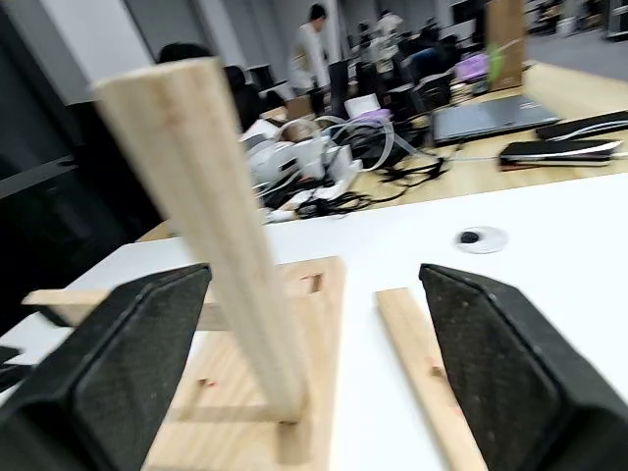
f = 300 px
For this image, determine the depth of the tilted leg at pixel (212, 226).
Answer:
The estimated depth of the tilted leg at pixel (212, 226) from the camera is 12.0 centimetres.
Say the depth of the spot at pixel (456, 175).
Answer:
Seen from the camera, the spot at pixel (456, 175) lies at a depth of 54.0 centimetres.
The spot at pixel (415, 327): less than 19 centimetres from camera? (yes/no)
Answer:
no
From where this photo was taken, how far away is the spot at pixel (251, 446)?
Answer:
The spot at pixel (251, 446) is at a depth of 20.0 centimetres.
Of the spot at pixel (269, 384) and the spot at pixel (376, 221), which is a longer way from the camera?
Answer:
Of the pair the spot at pixel (269, 384) and the spot at pixel (376, 221), the one farther out is the spot at pixel (376, 221).
